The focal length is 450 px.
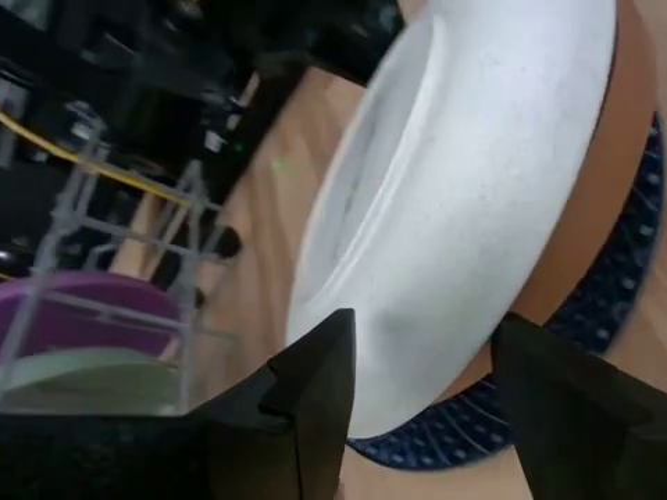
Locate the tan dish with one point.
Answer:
(578, 246)

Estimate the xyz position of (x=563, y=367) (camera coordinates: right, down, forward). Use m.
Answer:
(0.038, 0.019, 0.070)

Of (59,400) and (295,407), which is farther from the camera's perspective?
(59,400)

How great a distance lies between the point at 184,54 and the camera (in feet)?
0.64

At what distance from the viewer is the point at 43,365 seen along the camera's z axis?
255 mm

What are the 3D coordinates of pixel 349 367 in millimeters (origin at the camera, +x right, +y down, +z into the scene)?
(3, 24, 93)

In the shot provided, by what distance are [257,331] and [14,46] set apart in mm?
322

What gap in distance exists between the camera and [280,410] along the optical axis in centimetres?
6.1

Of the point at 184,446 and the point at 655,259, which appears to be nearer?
the point at 184,446

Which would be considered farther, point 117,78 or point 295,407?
point 117,78

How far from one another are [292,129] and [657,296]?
37.7cm

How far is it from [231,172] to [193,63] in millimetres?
356

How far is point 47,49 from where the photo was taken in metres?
0.42

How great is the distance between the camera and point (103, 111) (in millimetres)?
462

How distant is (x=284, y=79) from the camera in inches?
19.15

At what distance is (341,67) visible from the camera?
0.27 m

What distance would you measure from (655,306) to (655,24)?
0.376 feet

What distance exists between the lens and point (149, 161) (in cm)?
51.5

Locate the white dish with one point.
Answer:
[388, 396]
